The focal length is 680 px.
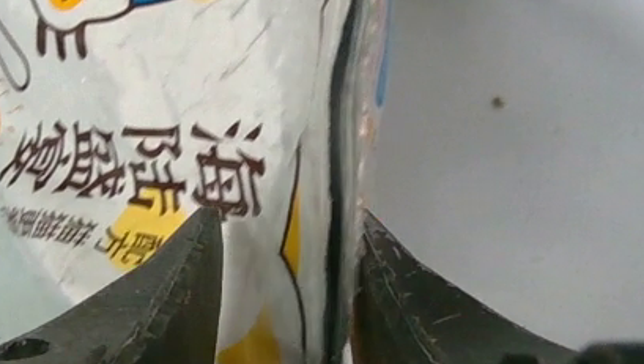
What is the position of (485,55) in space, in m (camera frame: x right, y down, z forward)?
(0.123, -0.096, 0.515)

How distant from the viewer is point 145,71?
0.18 m

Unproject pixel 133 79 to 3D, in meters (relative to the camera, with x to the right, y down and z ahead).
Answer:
(-0.053, -0.028, 0.184)

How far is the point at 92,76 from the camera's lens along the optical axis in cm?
19.3

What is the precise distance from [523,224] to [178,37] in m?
0.42

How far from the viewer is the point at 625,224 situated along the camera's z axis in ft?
2.04

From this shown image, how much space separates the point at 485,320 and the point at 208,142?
0.10 metres

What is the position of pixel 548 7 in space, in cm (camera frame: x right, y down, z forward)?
(18.3, -14.2, 55.0)

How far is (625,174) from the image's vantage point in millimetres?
617

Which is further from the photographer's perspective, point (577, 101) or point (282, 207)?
point (577, 101)

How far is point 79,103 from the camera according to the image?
199mm

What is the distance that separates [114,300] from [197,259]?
0.02 meters

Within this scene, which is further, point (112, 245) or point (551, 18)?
point (551, 18)

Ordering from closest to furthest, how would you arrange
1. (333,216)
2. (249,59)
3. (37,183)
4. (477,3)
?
(333,216), (249,59), (37,183), (477,3)

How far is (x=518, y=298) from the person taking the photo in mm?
548

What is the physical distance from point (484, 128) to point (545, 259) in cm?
12.8

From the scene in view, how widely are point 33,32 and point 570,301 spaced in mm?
503

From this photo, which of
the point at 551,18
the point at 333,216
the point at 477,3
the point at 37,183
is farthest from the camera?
the point at 551,18

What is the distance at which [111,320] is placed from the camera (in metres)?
0.09

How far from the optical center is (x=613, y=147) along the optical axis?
0.61 metres

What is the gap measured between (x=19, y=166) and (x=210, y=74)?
0.274 ft

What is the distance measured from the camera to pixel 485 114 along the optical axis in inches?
20.40

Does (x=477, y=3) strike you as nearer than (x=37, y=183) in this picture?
No
